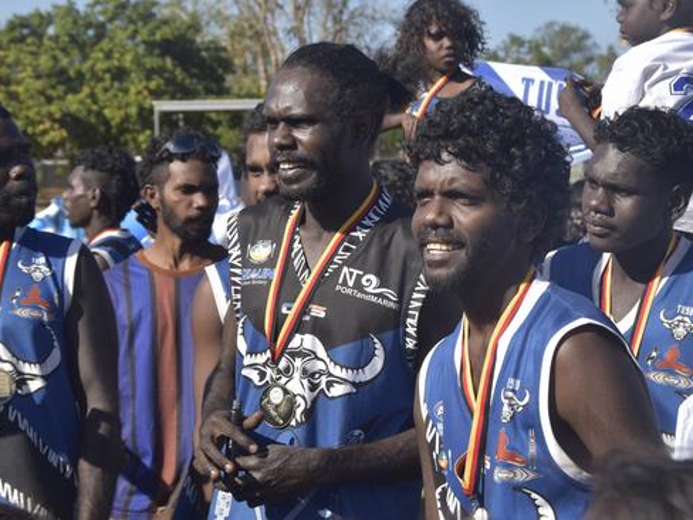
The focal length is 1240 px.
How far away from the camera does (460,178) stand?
3.48m

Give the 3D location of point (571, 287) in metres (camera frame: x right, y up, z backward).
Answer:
(0.87, -0.11, -4.79)

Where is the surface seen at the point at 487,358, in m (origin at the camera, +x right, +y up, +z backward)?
(0.37, -0.26, -3.22)

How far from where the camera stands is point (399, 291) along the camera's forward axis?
3978mm

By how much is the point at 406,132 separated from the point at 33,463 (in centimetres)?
245

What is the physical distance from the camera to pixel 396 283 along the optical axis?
13.1 ft

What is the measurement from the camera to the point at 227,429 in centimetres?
385

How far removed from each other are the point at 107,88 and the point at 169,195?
32.0 m

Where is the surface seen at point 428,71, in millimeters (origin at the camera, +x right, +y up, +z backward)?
(466, 1075, -7085)

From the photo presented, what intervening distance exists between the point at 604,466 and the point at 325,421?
7.09 ft

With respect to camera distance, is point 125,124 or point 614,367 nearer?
point 614,367

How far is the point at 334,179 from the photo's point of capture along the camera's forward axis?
13.5ft

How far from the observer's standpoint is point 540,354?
10.2ft

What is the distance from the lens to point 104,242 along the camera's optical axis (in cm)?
754

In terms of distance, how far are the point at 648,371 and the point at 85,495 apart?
6.58 ft

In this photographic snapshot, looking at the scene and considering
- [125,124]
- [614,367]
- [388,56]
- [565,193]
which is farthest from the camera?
[125,124]

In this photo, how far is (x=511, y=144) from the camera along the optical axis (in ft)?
11.4

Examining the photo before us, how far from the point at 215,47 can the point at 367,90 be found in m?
36.4

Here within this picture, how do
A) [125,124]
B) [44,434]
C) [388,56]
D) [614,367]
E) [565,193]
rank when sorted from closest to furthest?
[614,367] → [565,193] → [44,434] → [388,56] → [125,124]

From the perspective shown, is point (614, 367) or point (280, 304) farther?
point (280, 304)

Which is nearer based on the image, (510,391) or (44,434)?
(510,391)

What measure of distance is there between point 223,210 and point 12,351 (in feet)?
20.3

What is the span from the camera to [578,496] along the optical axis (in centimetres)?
306
